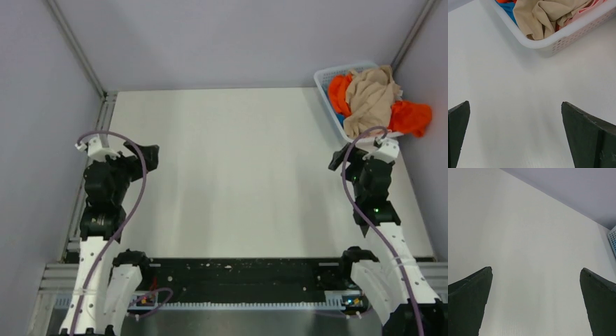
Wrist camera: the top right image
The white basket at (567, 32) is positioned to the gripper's right.
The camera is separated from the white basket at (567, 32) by 9.0 in.
